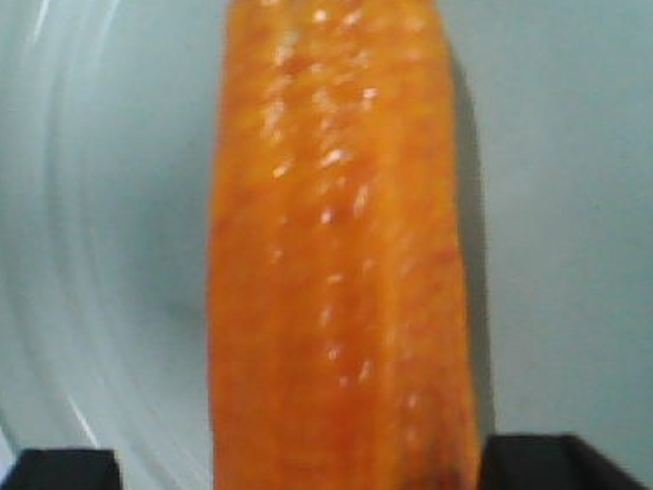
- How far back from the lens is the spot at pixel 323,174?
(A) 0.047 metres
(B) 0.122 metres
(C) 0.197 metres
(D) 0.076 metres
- B
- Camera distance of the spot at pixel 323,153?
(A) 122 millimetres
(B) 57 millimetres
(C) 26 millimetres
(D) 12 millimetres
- A
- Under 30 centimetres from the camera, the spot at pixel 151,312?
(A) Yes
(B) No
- A
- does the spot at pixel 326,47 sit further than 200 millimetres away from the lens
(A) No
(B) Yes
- A
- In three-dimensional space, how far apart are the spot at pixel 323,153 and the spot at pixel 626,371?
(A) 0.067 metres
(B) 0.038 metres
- A
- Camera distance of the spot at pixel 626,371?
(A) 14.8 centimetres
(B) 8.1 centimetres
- A
